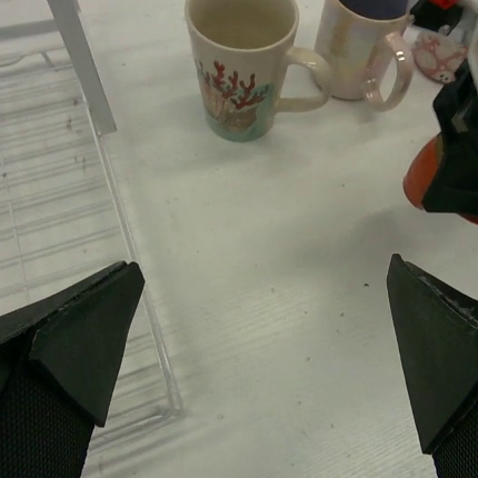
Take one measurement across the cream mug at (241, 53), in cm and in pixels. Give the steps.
True span ≈ 9.7 cm
Edges: (198, 75), (297, 26)
Apparent span = √((297 − 198)² + (75 − 26)²) = 110 px
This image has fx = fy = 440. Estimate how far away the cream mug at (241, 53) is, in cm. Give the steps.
Depth = focal length × true span ÷ apparent span = 440 × 9.7 ÷ 110 = 38.8 cm
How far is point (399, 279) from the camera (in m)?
0.136
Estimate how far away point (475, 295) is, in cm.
41.4
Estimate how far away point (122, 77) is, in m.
0.478
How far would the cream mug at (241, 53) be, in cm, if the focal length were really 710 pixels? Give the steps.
Depth = focal length × true span ÷ apparent span = 710 × 9.7 ÷ 110 = 62.6 cm
